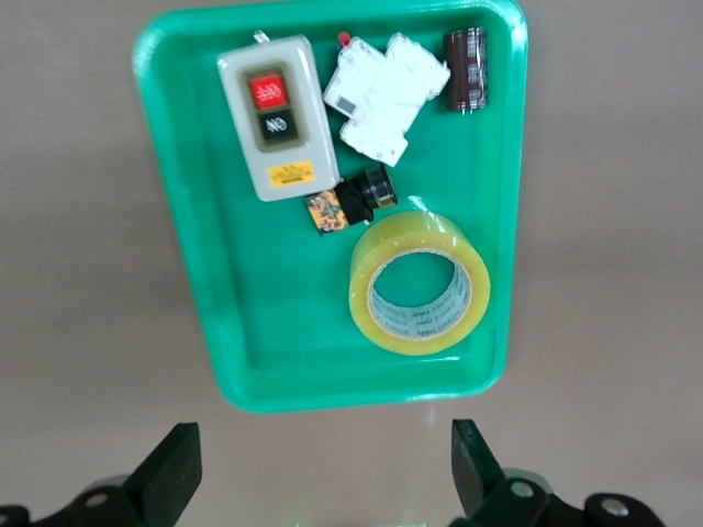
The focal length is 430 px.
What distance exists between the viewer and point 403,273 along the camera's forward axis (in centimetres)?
37.9

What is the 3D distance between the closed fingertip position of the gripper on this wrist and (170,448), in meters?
0.058

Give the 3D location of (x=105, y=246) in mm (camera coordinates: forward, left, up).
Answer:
(359, 212, 19)

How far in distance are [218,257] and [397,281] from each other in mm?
155

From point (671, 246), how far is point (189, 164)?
41.3 cm

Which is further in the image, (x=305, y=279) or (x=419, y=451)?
(x=419, y=451)

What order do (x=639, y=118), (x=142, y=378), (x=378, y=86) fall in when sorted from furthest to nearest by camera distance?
(x=142, y=378)
(x=639, y=118)
(x=378, y=86)

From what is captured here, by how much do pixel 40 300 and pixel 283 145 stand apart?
0.279 metres

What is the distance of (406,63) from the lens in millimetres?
277

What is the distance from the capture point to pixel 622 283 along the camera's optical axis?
389mm

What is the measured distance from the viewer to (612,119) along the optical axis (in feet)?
1.078

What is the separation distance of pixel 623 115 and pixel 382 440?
1.242 ft

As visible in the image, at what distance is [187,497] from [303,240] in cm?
24.4

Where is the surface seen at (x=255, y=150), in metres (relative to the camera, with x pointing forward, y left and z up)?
(0.281, 0.066, 0.078)

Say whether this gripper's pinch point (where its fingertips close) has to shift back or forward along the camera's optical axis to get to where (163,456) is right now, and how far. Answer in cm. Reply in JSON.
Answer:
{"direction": "back", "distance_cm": 4.0}

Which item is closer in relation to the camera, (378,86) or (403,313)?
(378,86)

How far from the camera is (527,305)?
0.397 metres

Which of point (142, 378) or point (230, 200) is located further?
point (142, 378)

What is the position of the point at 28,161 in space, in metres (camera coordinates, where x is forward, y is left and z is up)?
(0.329, 0.255, 0.083)

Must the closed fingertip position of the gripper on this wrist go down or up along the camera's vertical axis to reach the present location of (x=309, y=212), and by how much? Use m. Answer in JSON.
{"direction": "up", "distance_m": 0.105}

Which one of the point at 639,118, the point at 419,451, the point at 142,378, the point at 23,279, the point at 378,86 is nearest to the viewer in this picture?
the point at 378,86

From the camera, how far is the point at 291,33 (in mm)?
282

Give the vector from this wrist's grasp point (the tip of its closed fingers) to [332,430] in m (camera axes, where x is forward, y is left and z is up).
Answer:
(0.289, 0.014, -0.111)

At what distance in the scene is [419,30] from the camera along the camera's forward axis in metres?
0.290

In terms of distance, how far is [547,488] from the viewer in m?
0.501

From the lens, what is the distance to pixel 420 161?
0.337 m

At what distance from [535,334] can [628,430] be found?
182mm
